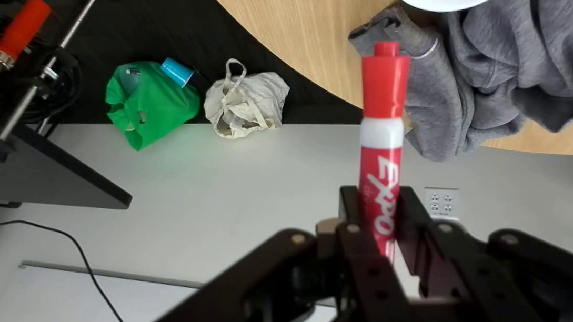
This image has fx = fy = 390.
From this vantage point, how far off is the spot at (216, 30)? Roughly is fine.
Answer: Approximately 143 cm.
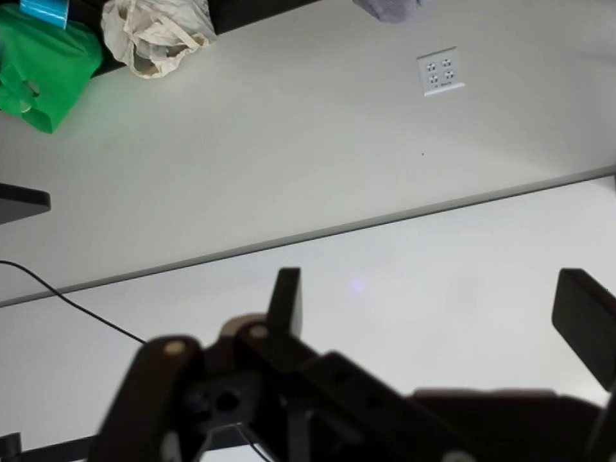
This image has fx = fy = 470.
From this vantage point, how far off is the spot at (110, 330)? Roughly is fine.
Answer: Approximately 162 cm.
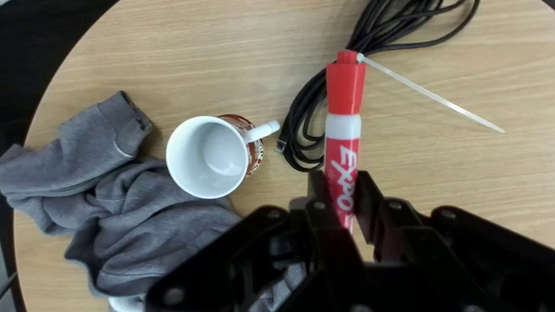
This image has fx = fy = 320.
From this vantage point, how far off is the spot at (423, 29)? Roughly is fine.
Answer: Approximately 38 cm.
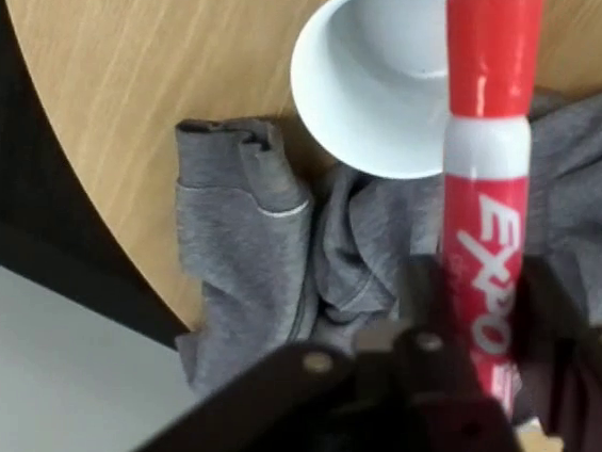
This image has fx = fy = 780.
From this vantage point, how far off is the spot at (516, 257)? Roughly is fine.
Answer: Approximately 16 cm.
